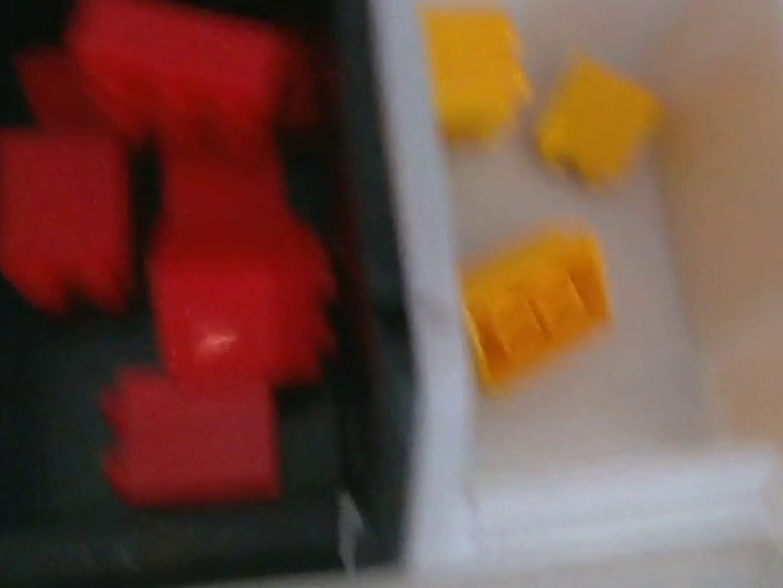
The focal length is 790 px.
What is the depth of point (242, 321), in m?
0.193
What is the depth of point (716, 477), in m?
0.212
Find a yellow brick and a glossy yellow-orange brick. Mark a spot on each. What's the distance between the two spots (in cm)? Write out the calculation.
Yellow brick: at (600, 116), depth ≈ 25.2 cm
Glossy yellow-orange brick: at (473, 40), depth ≈ 24.2 cm
Offset across the image ≈ 4.7 cm
Depth offset = 25.2 - 24.2 = 1.0 cm
Distance = √(offset across the image² + depth offset²) = √(4.7² + 1.0²) = 4.8 cm
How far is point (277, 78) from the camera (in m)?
0.210
